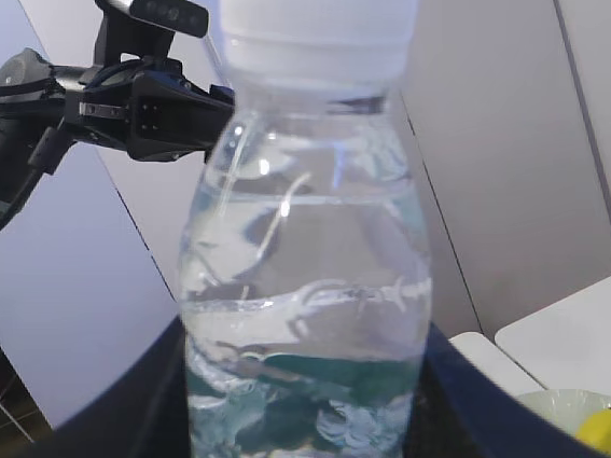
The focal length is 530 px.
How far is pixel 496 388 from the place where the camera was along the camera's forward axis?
0.085m

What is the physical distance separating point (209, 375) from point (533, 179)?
1508mm

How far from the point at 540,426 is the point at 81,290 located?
58.51 inches

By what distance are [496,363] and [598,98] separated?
0.871 m

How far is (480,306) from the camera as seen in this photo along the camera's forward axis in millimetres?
1569

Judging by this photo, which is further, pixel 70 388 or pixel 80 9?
pixel 70 388

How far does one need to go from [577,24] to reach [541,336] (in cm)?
86.7

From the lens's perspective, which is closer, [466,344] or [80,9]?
[466,344]

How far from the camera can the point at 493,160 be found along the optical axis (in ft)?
4.716

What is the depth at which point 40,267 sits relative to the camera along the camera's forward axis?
4.581ft

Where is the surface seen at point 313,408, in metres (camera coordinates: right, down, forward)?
(0.001, 0.032, 0.095)

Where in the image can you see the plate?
(558,417)

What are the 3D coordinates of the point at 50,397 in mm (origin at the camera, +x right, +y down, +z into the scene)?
(-690, 453, 1451)

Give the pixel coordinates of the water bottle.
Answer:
[305,297]

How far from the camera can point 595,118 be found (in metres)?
1.396

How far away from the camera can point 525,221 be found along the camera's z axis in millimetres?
1488

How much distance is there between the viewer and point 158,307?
56.48 inches

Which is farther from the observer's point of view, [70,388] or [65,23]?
[70,388]

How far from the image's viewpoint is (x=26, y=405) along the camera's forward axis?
104.12 inches
